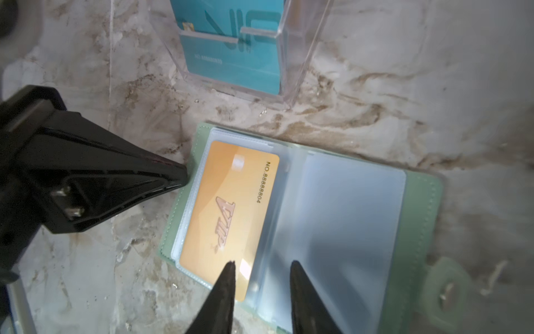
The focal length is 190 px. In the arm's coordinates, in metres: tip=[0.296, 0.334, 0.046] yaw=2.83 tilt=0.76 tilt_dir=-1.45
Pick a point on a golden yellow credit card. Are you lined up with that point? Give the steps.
Golden yellow credit card: pixel (228, 208)
Where the gripper would land if lowered vertically: (272, 262)
Gap right in the picture: about -0.028 m
Gap up in the picture: about 0.029 m
Picture right, in the arm's axes = (cos(yaw), sin(yaw)) = (cos(2.83), sin(2.83)) = (-0.952, 0.307)
Picture up, in the arm's axes = (-sin(yaw), cos(yaw)) = (-0.307, -0.952)
Move = gap right * picture right + gap up * picture up = -0.028 * (-0.952, 0.307) + 0.029 * (-0.307, -0.952) = (0.018, -0.036) m
Goal = tip + move = (0.296, 0.334) + (0.018, -0.036) = (0.314, 0.298) m
Distance to move = sqrt(0.018^2 + (-0.036)^2) = 0.040 m
Lined up (within 0.02 m)? 0.040 >= 0.02, so no
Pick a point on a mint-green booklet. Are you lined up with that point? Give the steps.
Mint-green booklet: pixel (419, 231)
Where the gripper would land if lowered vertically: (272, 262)
Gap right in the picture: about 0.077 m
Gap up in the picture: about 0.018 m
Picture right, in the arm's axes = (cos(yaw), sin(yaw)) = (cos(2.83), sin(2.83)) = (-0.952, 0.307)
Picture up, in the arm's axes = (-sin(yaw), cos(yaw)) = (-0.307, -0.952)
Move = gap right * picture right + gap up * picture up = 0.077 * (-0.952, 0.307) + 0.018 * (-0.307, -0.952) = (-0.079, 0.007) m
Goal = tip + move = (0.296, 0.334) + (-0.079, 0.007) = (0.217, 0.341) m
Distance to move = sqrt((-0.079)^2 + 0.007^2) = 0.079 m
Lined up (within 0.02 m)? 0.079 >= 0.02, so no
